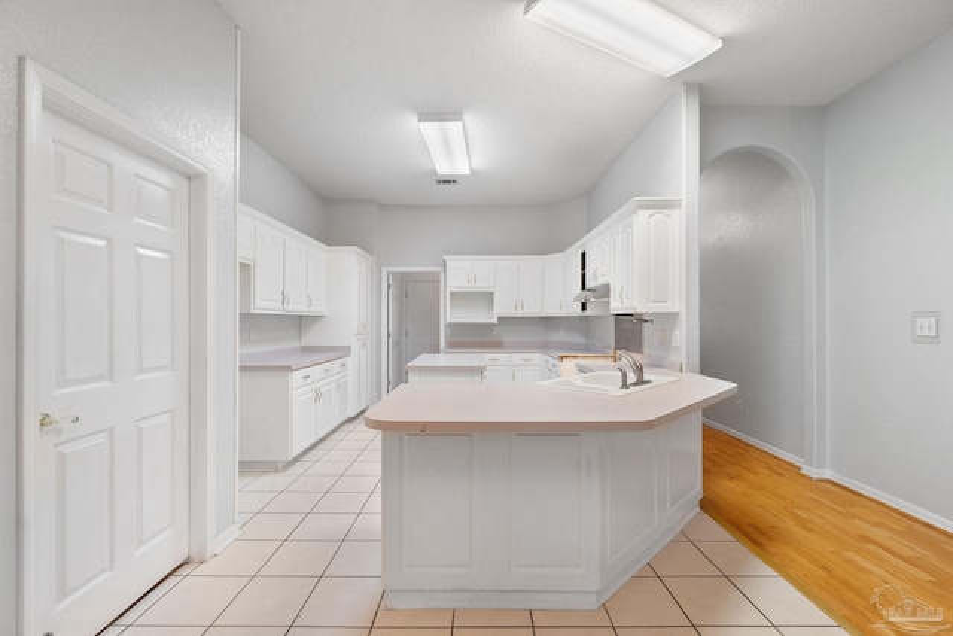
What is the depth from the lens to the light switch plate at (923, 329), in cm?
264.5
